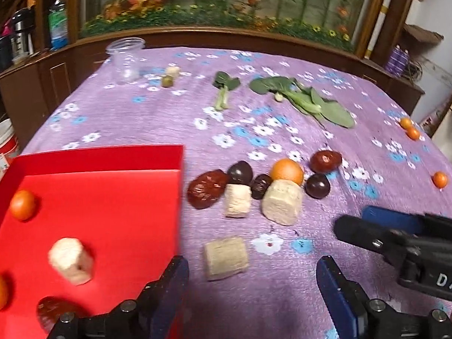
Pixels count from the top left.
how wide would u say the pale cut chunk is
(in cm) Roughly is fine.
3

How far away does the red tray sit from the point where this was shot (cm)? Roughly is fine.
20

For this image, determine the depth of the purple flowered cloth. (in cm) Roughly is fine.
15

